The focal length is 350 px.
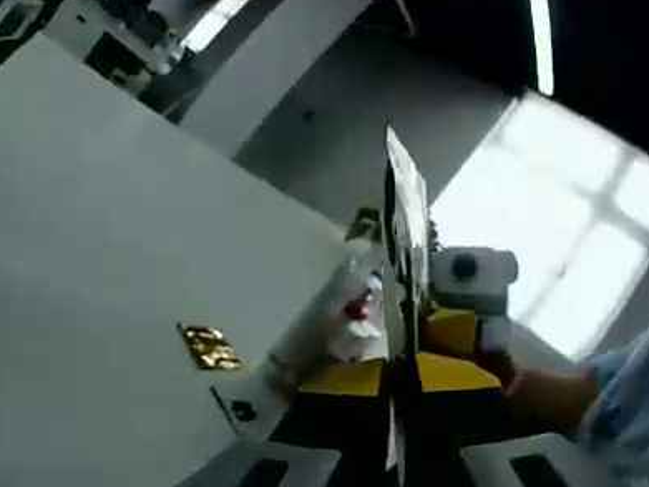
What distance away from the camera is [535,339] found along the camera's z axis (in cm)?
200.0

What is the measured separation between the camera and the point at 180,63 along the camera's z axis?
6.897 feet

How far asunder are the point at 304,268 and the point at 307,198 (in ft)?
8.429

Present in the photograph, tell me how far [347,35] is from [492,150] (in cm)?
241.4

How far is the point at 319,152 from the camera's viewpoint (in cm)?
348.3

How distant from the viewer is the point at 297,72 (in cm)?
307.7

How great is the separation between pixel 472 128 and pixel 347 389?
3.154m

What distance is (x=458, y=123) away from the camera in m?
2.850

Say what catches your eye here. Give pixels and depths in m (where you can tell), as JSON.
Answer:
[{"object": "thin flat glossy printed sachet", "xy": [397, 230]}, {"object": "white tabletop", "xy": [63, 263]}, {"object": "small gold foil packet", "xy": [208, 346], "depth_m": 0.367}]

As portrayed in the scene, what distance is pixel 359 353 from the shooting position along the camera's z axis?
0.359 metres

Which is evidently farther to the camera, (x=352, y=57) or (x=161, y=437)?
(x=352, y=57)

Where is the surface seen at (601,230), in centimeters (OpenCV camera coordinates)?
(200.6, -3.3, 200.3)

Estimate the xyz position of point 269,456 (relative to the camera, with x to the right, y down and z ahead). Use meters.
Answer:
(-0.013, 0.042, 0.061)

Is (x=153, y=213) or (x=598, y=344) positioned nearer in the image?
(x=153, y=213)

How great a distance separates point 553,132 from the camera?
2.365 metres

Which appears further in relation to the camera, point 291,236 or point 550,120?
point 550,120

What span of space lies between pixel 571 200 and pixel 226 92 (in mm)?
2994

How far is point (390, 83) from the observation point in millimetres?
3305
